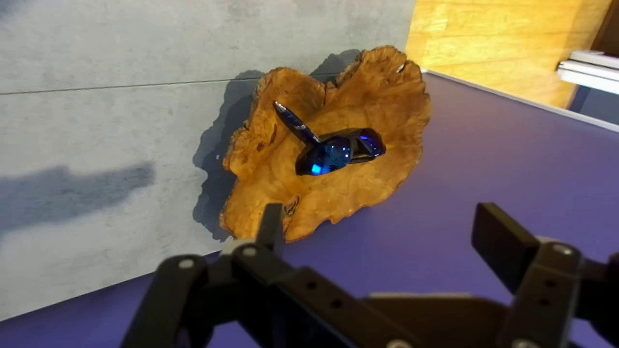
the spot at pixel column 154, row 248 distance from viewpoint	409 mm
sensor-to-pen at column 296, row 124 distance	396 mm
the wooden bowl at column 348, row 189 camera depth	509 mm
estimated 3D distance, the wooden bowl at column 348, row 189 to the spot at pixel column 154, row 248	263 mm
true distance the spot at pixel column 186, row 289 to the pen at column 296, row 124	313 mm
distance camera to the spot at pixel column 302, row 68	408 mm
